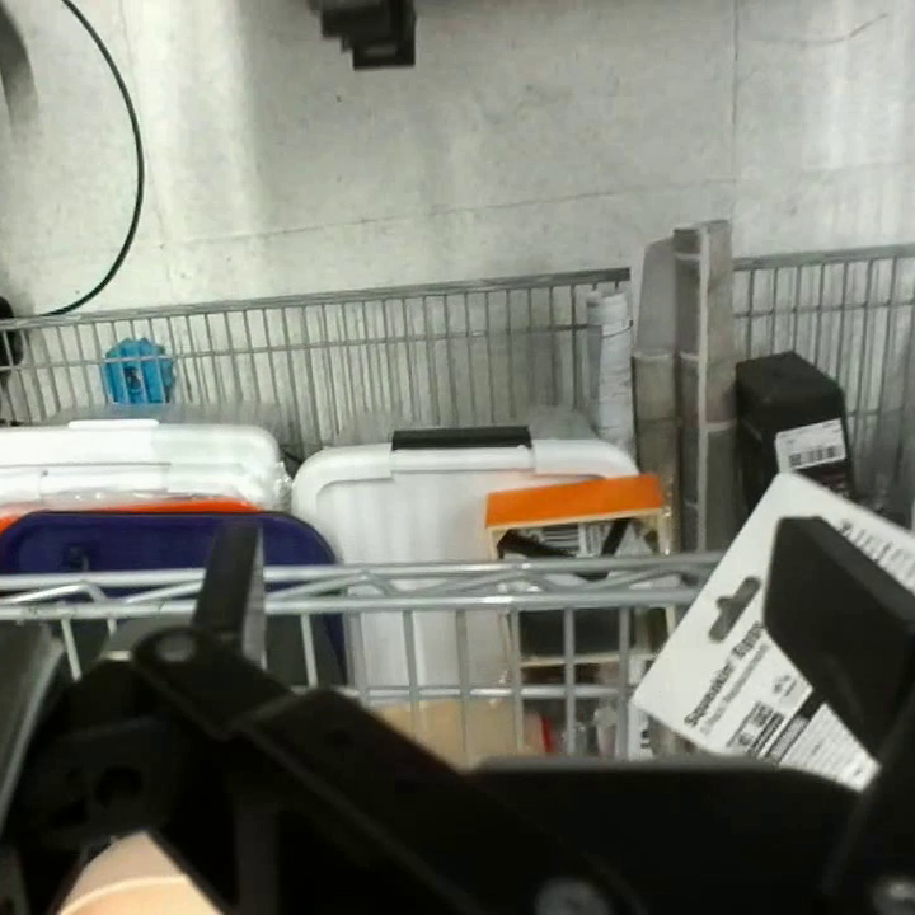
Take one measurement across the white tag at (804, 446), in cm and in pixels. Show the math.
True span ≈ 5.4 cm
Endpoints: (776, 453), (843, 438)
Apparent span = √((843 - 776)² + (453 - 438)²) = 69 px
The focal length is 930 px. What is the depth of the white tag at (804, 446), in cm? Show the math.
Depth = focal length × true span / apparent span = 930 × 5.4 / 69 = 72.8 cm
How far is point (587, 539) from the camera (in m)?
0.723
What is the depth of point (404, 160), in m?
0.971
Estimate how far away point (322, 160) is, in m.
0.981
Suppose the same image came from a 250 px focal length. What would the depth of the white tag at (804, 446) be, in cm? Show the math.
Depth = focal length × true span / apparent span = 250 × 5.4 / 69 = 19.6 cm
